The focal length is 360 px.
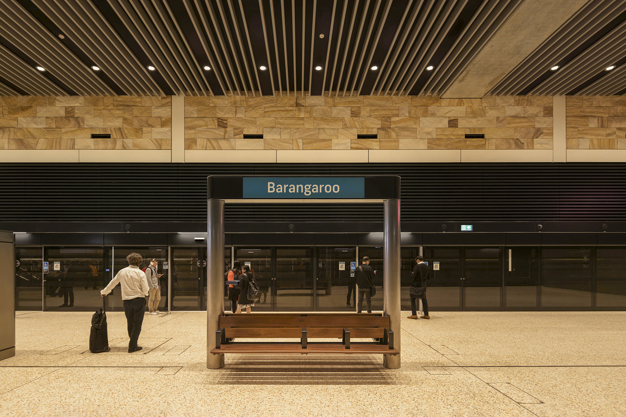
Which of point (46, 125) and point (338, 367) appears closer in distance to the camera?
point (338, 367)

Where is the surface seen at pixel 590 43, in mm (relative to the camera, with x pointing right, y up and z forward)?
(6261, 3733, 8039)

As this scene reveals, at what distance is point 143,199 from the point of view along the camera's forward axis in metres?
10.4

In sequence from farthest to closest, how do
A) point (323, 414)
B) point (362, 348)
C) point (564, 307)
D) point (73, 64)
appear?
point (564, 307) > point (73, 64) > point (362, 348) > point (323, 414)

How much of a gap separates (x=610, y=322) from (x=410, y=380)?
737 centimetres

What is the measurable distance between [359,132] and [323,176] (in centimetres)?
554

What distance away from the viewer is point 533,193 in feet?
34.4

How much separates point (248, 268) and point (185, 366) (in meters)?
3.51

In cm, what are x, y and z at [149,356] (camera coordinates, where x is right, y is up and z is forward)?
(-264, -240, 577)

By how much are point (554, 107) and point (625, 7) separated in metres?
4.22

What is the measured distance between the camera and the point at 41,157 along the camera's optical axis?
10438mm

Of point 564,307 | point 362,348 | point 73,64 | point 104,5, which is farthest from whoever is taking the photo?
point 564,307

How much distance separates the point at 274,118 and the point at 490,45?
5803 mm

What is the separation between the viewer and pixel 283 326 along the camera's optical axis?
5383mm

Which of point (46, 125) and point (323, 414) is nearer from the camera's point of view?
point (323, 414)

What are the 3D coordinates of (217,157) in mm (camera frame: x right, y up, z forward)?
(-2818, 1497, 10500)

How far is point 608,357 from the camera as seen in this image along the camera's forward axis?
582 centimetres

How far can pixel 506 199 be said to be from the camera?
34.4 ft

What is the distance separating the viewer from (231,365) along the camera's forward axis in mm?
5367

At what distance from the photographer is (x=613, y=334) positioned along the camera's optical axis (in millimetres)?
7492

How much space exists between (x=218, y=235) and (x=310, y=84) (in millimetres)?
6072

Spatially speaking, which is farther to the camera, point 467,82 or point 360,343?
point 467,82

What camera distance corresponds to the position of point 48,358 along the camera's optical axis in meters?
5.69
